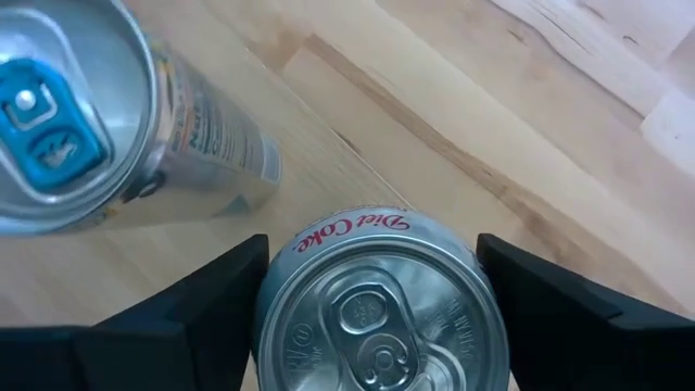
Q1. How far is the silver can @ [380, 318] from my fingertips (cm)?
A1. Approximately 3.1 cm.

